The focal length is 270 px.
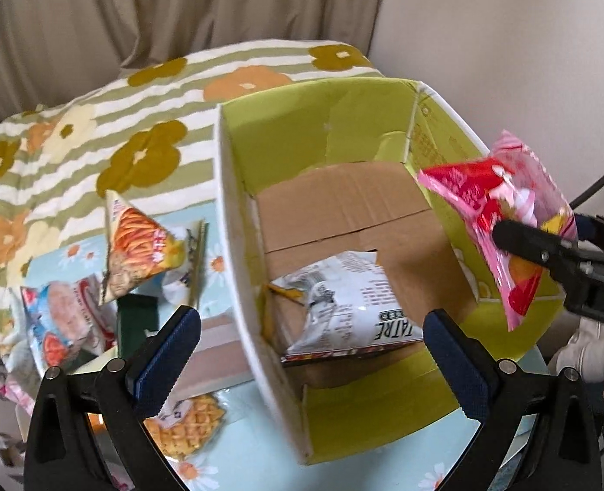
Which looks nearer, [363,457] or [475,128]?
[363,457]

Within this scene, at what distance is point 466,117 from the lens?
0.68 metres

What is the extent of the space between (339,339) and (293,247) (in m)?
0.14

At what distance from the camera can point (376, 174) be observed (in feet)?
1.15

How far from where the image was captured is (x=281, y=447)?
0.21m

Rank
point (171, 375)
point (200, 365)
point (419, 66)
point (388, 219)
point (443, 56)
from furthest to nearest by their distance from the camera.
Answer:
point (419, 66) → point (443, 56) → point (388, 219) → point (200, 365) → point (171, 375)

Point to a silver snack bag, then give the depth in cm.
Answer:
(348, 307), 17.9 cm

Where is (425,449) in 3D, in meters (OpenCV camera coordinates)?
(0.128, 0.220, 0.199)

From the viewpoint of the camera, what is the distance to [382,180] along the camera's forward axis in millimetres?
345

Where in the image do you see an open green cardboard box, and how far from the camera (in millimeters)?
(313,112), 283 millimeters

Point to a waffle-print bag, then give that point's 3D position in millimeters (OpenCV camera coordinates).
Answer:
(187,424), at (-107, 165, 189)

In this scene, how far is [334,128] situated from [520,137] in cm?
62.6

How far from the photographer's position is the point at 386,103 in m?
0.29

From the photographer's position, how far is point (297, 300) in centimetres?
25.8

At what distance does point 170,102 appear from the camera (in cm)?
70.9

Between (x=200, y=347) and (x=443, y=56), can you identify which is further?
(x=443, y=56)

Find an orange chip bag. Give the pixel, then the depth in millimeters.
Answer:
(140,246), 217 millimeters

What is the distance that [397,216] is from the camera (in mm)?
323

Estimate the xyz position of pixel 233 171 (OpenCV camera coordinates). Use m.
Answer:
(-0.066, -0.071, 0.244)

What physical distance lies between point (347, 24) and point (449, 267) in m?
1.23

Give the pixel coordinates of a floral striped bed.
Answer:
(96, 112)

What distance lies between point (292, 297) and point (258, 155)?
16.3cm
